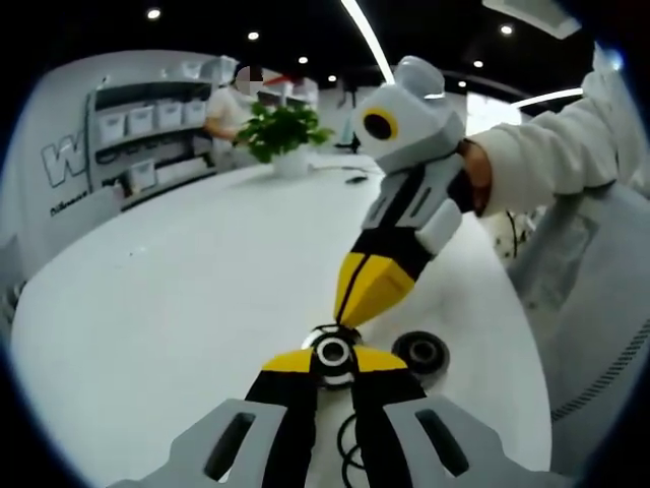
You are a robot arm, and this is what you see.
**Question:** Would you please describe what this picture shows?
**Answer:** Two grippers with yellow and black tips meet at a small round part on a white table, with another dark round part beside it and a person, a plant and shelves in the background.

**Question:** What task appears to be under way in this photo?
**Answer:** Handling small round parts with grippers

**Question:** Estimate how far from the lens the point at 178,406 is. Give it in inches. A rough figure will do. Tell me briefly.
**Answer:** I'd estimate 4 inches.

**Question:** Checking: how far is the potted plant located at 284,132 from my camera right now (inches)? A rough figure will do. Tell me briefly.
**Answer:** The potted plant located at 284,132 sits about 26 inches away.

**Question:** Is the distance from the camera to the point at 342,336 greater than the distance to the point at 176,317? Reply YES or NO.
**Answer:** NO

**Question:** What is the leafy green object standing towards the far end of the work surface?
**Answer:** A potted plant

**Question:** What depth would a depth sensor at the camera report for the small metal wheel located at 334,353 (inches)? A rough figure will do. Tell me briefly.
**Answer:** 5 inches from the camera.

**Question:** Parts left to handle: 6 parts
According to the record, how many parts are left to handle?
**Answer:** There are 6 parts left to handle.

